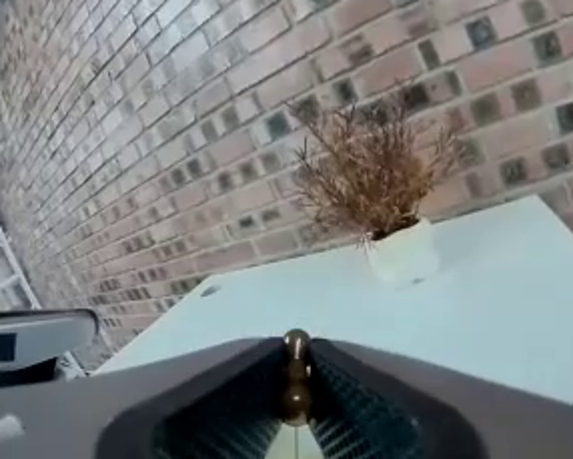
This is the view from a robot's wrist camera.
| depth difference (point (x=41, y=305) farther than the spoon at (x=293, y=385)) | 182.3 cm |
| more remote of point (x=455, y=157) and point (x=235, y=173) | point (x=235, y=173) |
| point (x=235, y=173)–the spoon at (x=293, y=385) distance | 61.5 cm |
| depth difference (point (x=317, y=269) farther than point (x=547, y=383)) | 41.0 cm |
